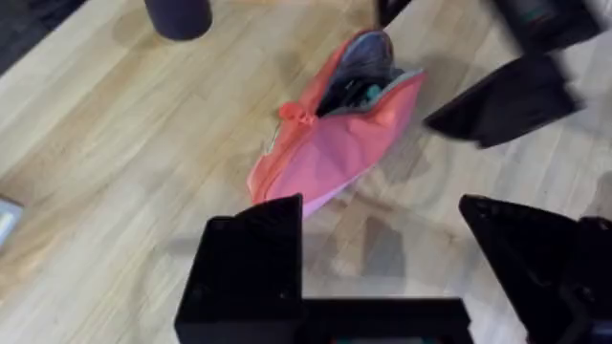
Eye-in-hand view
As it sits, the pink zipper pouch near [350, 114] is 3.6 inches tall.
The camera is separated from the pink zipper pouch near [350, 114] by 13.7 inches.
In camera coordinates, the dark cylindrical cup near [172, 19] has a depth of 15.9 inches.
